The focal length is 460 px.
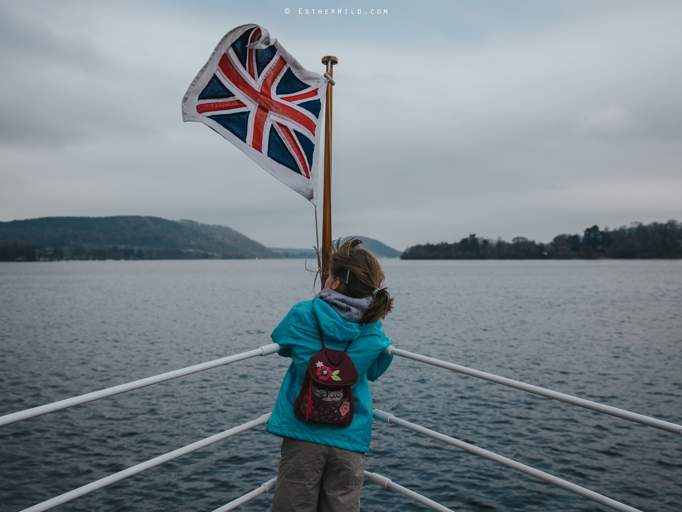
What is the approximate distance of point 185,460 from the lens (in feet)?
31.7

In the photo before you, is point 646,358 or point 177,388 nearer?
point 177,388

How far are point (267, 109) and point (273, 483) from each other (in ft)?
9.62

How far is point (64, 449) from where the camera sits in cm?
1003

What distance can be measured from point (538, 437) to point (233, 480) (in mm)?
7004

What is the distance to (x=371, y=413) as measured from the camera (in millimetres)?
2623

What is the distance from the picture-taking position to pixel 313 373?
91.4 inches

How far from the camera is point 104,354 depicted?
1996cm

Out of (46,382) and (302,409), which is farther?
(46,382)

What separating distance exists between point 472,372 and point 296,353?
3.93ft

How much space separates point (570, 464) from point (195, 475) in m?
7.57

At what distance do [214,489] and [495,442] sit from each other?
6.15m

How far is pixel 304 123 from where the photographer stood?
3.98 metres

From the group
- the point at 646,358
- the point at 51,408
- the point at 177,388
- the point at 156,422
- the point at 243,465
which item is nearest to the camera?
the point at 51,408

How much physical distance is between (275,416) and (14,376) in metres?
18.2

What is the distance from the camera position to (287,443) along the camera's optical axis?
247 centimetres

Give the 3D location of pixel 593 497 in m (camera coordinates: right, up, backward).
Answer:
(1.38, -1.32, -2.53)

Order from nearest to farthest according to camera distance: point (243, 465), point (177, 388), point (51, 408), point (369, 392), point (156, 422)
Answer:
point (51, 408) → point (369, 392) → point (243, 465) → point (156, 422) → point (177, 388)

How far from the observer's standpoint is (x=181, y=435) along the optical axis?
10.6 meters

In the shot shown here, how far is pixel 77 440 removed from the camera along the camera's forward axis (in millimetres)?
10480

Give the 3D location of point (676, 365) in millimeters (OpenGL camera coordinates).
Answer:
(13142, -4270, -18213)

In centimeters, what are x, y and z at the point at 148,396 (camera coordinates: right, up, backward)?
(-570, -415, -1356)
